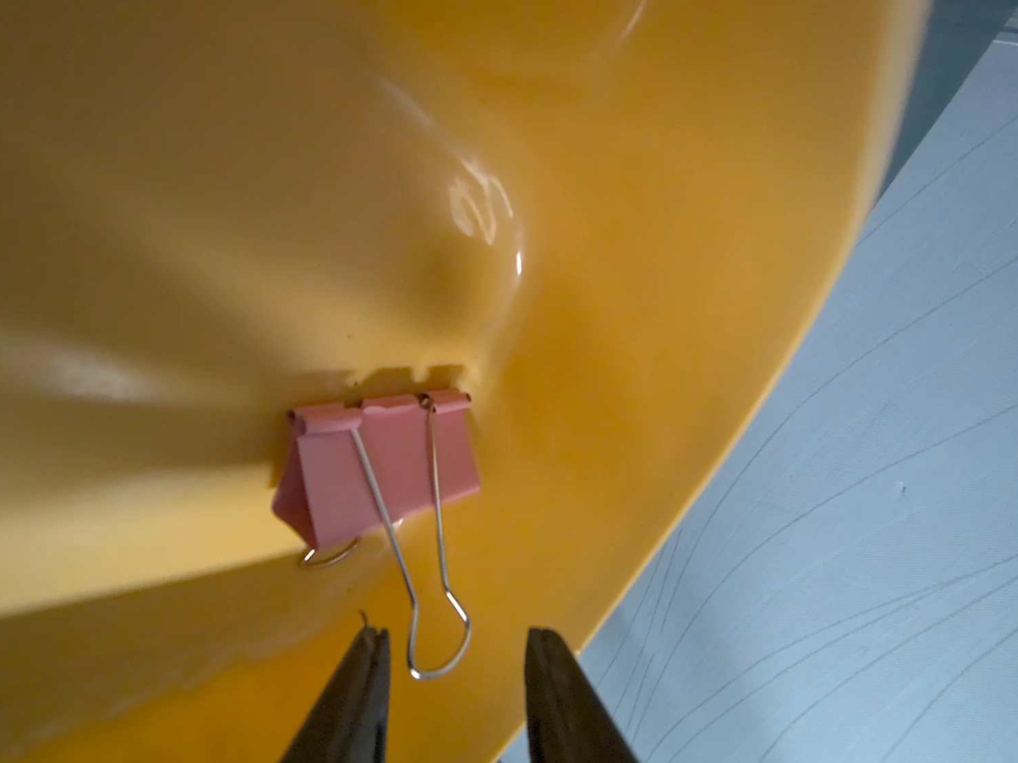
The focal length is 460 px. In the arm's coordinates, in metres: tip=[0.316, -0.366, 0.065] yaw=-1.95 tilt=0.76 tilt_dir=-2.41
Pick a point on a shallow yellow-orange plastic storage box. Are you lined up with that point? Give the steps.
Shallow yellow-orange plastic storage box: at (95, 248)
Where the gripper would land if lowered vertically: (343, 498)
Error right in the picture ≈ -0.022 m
Error up in the picture ≈ 0.074 m
Picture right, in the arm's axes = (cos(yaw), sin(yaw)) = (cos(-1.95), sin(-1.95)) = (-0.370, -0.929)
Picture up, in the arm's axes = (-sin(yaw), cos(yaw)) = (0.929, -0.370)
Move = error right × picture right + error up × picture up = -0.022 × (-0.370, -0.929) + 0.074 × (0.929, -0.370) = (0.077, -0.007) m
Target = tip + move = (0.316, -0.366) + (0.077, -0.007) = (0.393, -0.373) m
Length of the move = √(0.077² + (-0.007)²) = 0.077 m
Lined up (within 0.02 m)? 0.077 ≥ 0.02, so no
